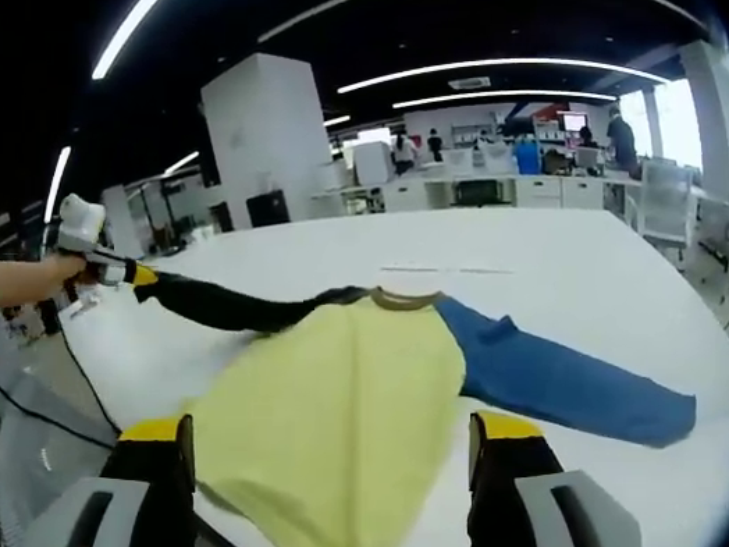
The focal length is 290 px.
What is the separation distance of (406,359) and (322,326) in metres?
0.158

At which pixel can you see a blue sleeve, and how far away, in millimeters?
(559,380), 257 millimeters

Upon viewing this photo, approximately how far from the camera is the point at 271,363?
14.71 inches

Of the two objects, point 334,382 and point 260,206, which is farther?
point 260,206

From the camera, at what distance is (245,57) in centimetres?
247.4

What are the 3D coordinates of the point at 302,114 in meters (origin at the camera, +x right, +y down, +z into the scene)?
(-0.686, -1.907, 3.100)

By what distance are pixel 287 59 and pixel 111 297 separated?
3.308 m

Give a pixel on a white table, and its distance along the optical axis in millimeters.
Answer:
[546, 254], 574 millimeters

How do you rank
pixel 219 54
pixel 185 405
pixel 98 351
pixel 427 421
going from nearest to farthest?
1. pixel 427 421
2. pixel 185 405
3. pixel 98 351
4. pixel 219 54

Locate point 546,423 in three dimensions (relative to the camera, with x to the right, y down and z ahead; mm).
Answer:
(180, 139, 217)

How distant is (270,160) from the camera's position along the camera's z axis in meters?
2.858

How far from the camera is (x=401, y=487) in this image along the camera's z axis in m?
0.190

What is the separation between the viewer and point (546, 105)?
5.576 m

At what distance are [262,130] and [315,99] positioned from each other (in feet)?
3.313

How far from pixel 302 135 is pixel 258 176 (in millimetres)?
708

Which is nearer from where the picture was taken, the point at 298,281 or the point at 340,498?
the point at 340,498

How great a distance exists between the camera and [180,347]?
1.523ft

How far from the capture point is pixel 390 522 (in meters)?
0.161

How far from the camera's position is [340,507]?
18.0cm

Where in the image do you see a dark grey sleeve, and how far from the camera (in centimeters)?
[239, 308], 42.9 centimeters
